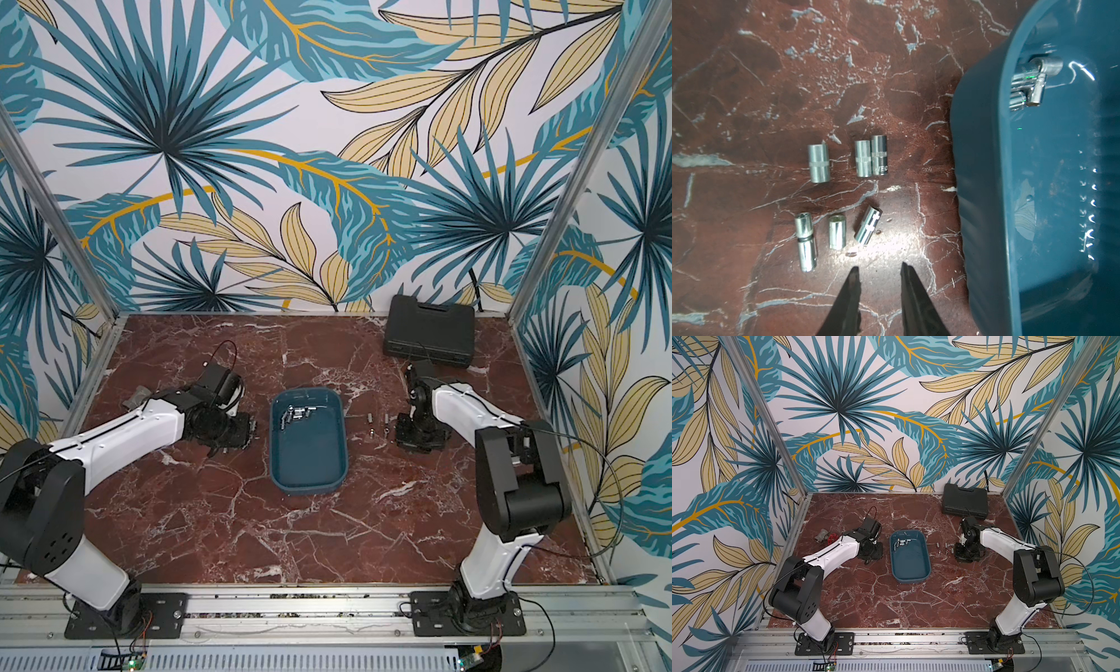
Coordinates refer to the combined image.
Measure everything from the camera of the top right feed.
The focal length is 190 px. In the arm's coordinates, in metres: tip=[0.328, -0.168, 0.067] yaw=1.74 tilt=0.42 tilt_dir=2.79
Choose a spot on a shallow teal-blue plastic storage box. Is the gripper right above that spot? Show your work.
Shallow teal-blue plastic storage box: pixel (988, 174)
Going straight down, the gripper lands at: (869, 236)
Gap right in the picture ~ 0.053 m
Gap up in the picture ~ 0.046 m
Picture right, in the arm's axes = (cos(yaw), sin(yaw)) = (cos(1.74), sin(1.74)) = (-0.168, 0.986)
Picture up, in the arm's axes = (-sin(yaw), cos(yaw)) = (-0.986, -0.168)
Move = gap right * picture right + gap up * picture up = 0.053 * (-0.168, 0.986) + 0.046 * (-0.986, -0.168) = (-0.054, 0.045) m
Target = tip + move = (0.328, -0.168) + (-0.054, 0.045) = (0.274, -0.123) m
Length of the move = sqrt((-0.054)**2 + 0.045**2) = 0.070 m
Lined up (within 0.02 m)? 0.070 >= 0.02, so no
